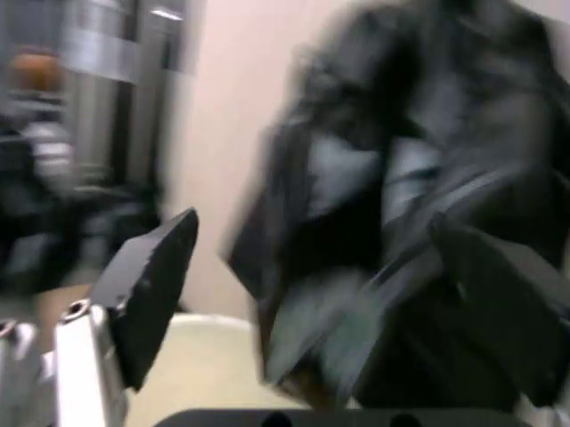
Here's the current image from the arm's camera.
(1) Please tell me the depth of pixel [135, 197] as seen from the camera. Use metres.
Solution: roughly 1.153 metres
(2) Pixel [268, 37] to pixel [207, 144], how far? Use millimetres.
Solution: roughly 247 millimetres
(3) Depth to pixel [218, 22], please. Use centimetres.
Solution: roughly 67.9 centimetres
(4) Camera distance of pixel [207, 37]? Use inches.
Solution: roughly 28.0 inches
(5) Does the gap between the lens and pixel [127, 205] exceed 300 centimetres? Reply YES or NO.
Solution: NO
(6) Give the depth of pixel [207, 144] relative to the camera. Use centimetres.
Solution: roughly 70.5 centimetres
